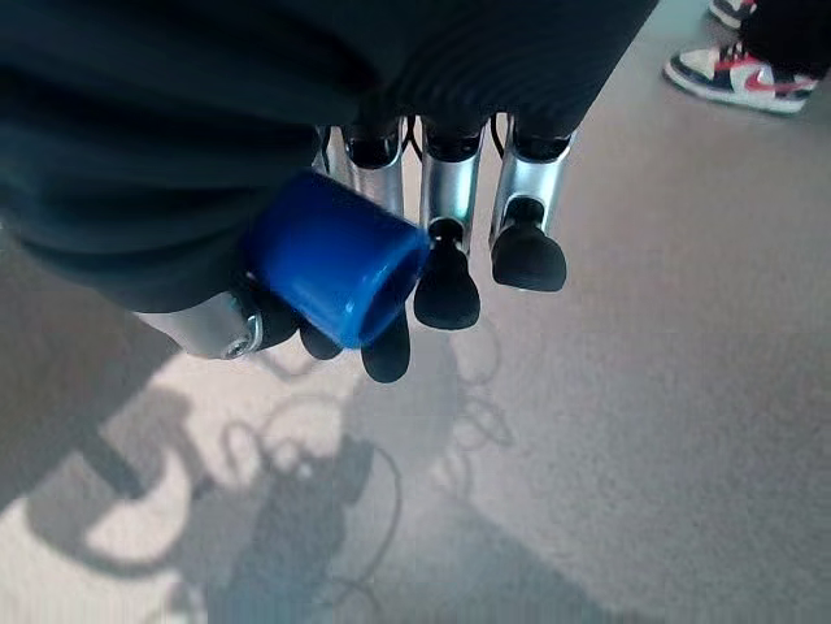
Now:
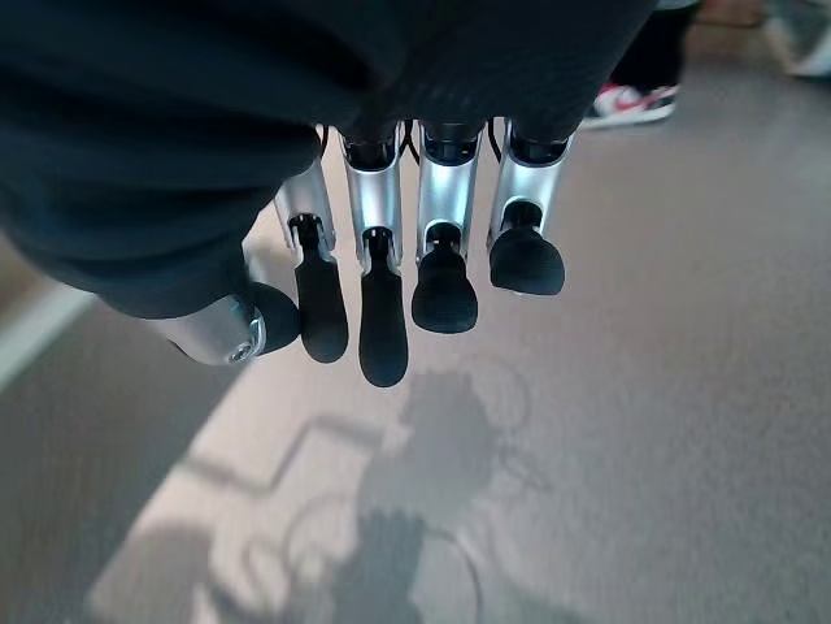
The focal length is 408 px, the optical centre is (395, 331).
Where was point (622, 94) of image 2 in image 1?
[757, 72]
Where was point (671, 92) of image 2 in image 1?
[811, 87]
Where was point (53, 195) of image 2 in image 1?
on the gripper
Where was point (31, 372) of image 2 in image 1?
hidden
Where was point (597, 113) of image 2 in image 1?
[729, 86]
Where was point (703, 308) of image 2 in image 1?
[773, 316]
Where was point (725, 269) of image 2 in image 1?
[805, 284]
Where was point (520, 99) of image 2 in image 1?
on the gripper
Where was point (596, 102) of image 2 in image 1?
[730, 72]
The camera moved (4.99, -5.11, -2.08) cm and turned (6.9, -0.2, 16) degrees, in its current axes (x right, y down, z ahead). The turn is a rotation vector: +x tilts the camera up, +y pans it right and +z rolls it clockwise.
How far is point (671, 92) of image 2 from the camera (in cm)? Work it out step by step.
Match in image 1: (811, 87)
Lens distortion: too large to triangulate
Estimated depth: about 58.9 cm
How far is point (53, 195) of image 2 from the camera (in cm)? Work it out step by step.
Match in image 1: it moves with the camera, so can't triangulate
Estimated depth: about 5.1 cm
